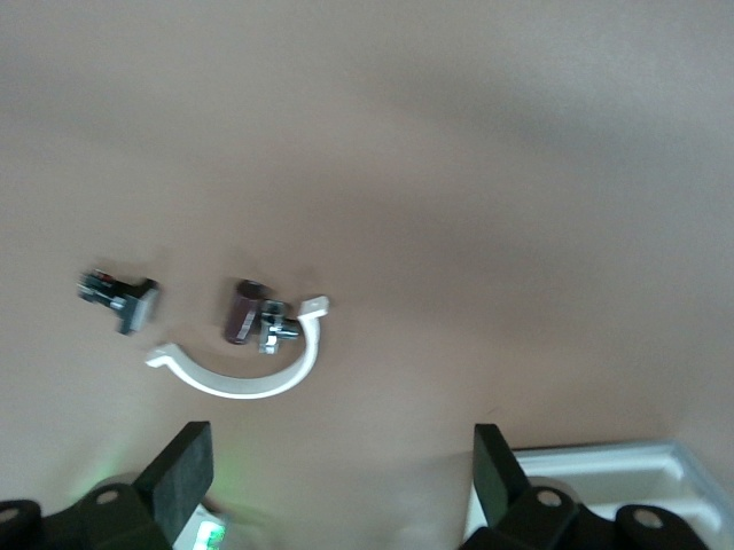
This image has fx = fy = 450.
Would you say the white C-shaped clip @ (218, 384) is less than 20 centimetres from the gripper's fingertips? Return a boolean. False
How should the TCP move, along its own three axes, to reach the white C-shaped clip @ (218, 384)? Left 16.0 centimetres, down 8.3 centimetres, forward 32.3 centimetres
